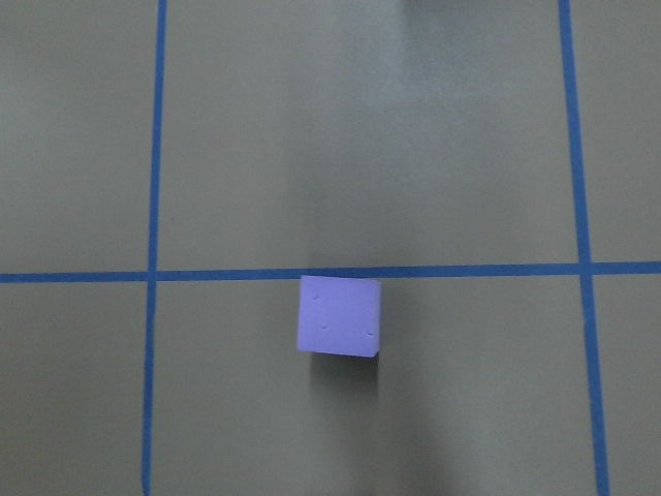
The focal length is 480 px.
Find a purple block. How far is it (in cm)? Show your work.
Position in the image: (338, 309)
Opposite edges: (299, 314), (379, 318)
Size in pixels = √((379 - 299)² + (318 - 314)²) = 80 px
True size ≈ 6.4 cm
Depth = focal length × true size / size in pixels = 480 × 6.4 / 80 = 38.4 cm
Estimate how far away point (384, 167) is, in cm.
44.9
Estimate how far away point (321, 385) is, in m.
0.43
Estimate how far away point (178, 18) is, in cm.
50.8
